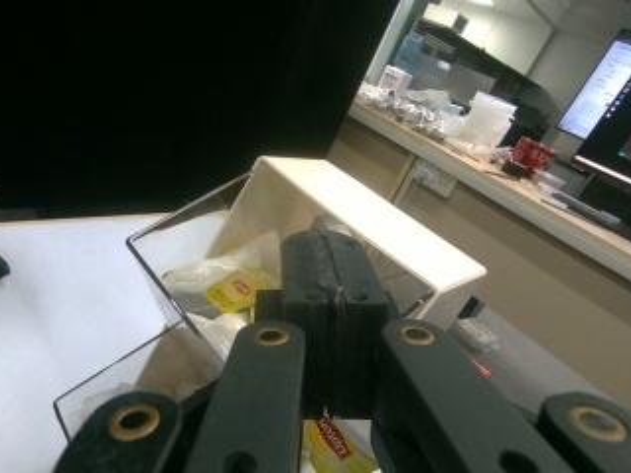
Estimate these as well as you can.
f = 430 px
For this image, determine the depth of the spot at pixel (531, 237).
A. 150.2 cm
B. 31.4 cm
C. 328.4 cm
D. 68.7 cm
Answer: A.
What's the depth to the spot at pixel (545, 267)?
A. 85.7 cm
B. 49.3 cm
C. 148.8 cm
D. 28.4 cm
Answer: C.
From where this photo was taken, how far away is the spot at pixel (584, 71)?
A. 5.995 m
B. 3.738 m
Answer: B.
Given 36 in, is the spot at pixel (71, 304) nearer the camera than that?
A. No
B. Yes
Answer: B.
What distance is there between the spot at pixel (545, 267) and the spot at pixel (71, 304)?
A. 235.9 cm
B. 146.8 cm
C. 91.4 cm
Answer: B.
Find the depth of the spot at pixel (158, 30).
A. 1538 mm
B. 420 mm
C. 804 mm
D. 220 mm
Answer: C.
